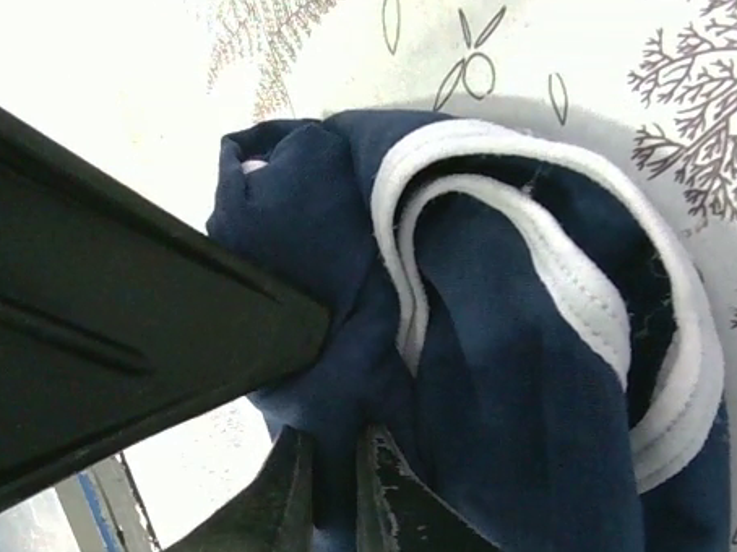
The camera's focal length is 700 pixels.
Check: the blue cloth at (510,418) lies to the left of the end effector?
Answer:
No
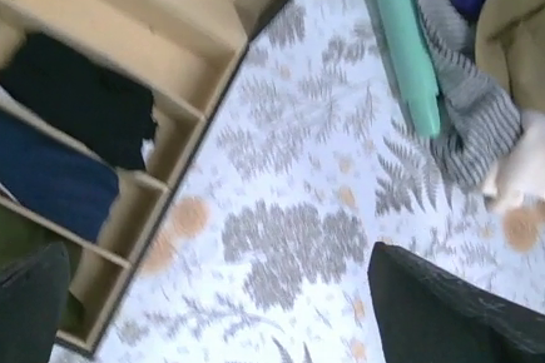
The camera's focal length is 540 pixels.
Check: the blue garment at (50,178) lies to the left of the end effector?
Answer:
Yes
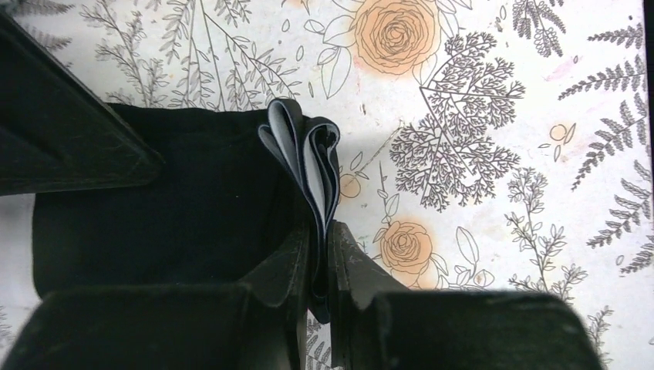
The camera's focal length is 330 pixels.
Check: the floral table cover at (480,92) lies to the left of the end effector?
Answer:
No
